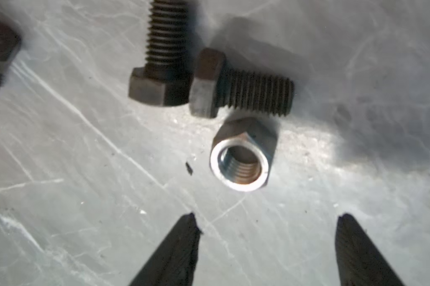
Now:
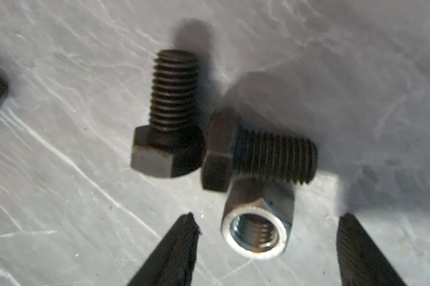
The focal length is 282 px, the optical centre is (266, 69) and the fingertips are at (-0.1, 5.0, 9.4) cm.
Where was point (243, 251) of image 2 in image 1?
[229, 184]
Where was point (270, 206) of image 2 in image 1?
[253, 139]
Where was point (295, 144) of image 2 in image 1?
[275, 80]
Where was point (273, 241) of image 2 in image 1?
[257, 173]
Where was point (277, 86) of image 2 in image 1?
[259, 29]
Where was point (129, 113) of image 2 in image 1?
[128, 61]
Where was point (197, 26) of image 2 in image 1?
out of view
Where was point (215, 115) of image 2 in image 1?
[203, 51]
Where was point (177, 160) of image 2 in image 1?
[169, 90]
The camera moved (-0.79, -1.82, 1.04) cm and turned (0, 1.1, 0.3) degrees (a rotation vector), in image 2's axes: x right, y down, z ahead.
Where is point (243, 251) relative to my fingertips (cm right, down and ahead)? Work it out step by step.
Same point in image 1: (229, 184)
Lens distortion: small
Without the rotation = (229, 184) rotated by (0, -1.1, -0.3) degrees = (224, 185)
Parallax in y = 185 - 251 = -66 px
Pixels from centre = 185 - 69 = 116 px
Depth = (focal length * move down - pixels from centre * move ahead) / parallax = (282 * (-1.82) - 116 * 1.04) / (-66) = (-513.24 - 120.64) / (-66) = -633.88 / (-66) = 9.6 cm
Right of the camera ≈ -0.8 cm
Down from the camera ≈ 5.9 cm
From the fingertips = (right, down, depth) - fingertips = (-0.8, 5.9, 9.6) - (-0.1, 5.0, 9.4) = (-0.7, 0.9, 0.2) cm
If I closed now, would that point be between the fingertips? yes
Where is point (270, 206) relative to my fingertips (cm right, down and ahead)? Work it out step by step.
Same point in image 1: (253, 139)
Lens distortion: small
Without the rotation = (253, 139) rotated by (0, -1.1, -0.3) degrees = (248, 139)
Parallax in y = 139 - 206 = -67 px
Pixels from centre = 139 - 69 = 70 px
Depth = (focal length * move down - pixels from centre * move ahead) / parallax = (282 * (-1.82) - 70 * 1.04) / (-67) = (-513.24 - 72.8) / (-67) = -586.04 / (-67) = 8.7 cm
Right of the camera ≈ 0.1 cm
Down from the camera ≈ 4.0 cm
From the fingertips = (right, down, depth) - fingertips = (0.1, 4.0, 8.7) - (-0.1, 5.0, 9.4) = (0.2, -1.0, -0.7) cm
If I closed now, would that point be between the fingertips? maybe
